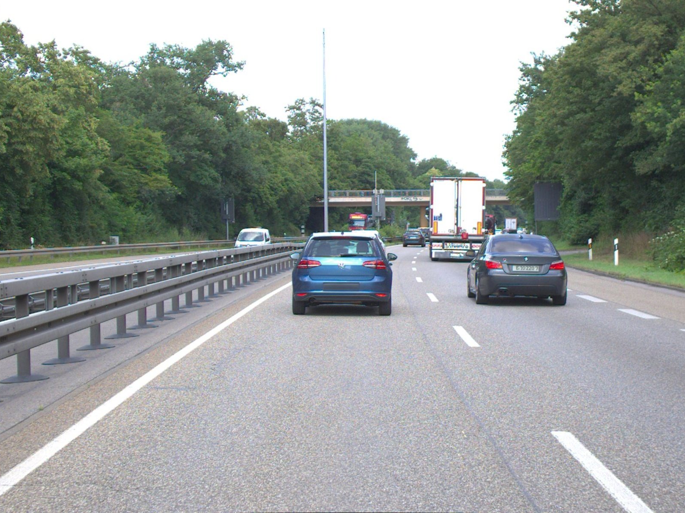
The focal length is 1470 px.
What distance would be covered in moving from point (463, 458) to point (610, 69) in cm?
5518

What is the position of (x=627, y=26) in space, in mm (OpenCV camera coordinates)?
(12039, -9650, 61800)

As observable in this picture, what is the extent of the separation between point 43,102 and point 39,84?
0.98m

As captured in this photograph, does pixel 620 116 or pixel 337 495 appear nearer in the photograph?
pixel 337 495

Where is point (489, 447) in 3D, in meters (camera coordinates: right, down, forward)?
(1.04, 1.34, 10.37)

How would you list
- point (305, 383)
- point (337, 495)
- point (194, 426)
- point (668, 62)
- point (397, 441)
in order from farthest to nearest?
point (668, 62) → point (305, 383) → point (194, 426) → point (397, 441) → point (337, 495)

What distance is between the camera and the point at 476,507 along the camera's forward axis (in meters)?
8.18

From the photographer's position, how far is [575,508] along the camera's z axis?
8179 mm

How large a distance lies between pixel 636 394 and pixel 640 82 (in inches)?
1805

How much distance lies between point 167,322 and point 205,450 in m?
14.0

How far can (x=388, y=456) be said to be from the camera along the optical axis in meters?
10.1

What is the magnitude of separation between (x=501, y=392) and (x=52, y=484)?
6.00m

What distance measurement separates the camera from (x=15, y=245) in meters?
77.5

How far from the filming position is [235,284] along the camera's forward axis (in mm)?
34944

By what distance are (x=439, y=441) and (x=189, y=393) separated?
360cm

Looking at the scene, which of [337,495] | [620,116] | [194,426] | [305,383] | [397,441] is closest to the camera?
[337,495]

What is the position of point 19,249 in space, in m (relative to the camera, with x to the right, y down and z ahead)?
(-14.77, -0.35, 67.02)

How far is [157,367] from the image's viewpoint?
15782mm

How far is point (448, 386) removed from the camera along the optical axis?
46.6ft

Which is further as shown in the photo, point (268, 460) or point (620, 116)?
point (620, 116)

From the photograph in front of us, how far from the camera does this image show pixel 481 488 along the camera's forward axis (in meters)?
8.75

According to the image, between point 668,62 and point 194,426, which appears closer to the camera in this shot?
point 194,426

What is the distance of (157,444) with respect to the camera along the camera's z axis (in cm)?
1033
